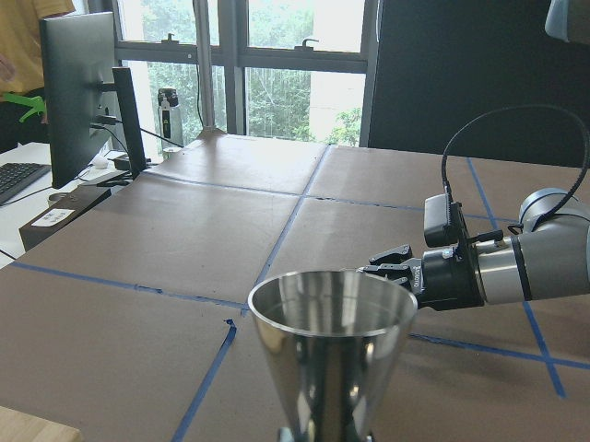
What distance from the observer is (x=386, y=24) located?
62.47 inches

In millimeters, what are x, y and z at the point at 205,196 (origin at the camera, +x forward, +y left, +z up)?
(942, 199, 59)

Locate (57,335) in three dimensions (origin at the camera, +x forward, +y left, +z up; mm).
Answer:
(549, 305, -144)

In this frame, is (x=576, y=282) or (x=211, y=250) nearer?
(x=576, y=282)

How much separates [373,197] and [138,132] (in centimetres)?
61.4

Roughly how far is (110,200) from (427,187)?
71.8 cm

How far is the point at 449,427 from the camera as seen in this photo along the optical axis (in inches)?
17.61

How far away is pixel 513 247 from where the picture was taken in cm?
47.6

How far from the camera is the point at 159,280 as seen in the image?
26.12 inches

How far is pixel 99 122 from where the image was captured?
105.2cm

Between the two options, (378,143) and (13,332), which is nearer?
(13,332)

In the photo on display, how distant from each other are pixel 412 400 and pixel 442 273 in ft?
0.482

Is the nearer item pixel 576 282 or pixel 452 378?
pixel 576 282

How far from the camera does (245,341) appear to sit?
1.807ft

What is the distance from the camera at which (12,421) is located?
1.367ft

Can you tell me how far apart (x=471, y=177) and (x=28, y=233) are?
102.3 centimetres

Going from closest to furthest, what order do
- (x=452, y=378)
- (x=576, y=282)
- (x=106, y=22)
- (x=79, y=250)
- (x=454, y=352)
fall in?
(x=576, y=282) → (x=452, y=378) → (x=454, y=352) → (x=79, y=250) → (x=106, y=22)

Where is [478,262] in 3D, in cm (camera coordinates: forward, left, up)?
(48.6, -20.8, -4.5)

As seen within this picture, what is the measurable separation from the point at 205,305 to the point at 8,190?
84.7 cm

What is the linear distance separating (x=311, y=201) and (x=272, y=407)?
541mm

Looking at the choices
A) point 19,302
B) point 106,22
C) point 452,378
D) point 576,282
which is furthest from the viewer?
point 106,22

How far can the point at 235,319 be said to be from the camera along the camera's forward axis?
588 millimetres

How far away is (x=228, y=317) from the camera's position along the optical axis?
0.592 meters
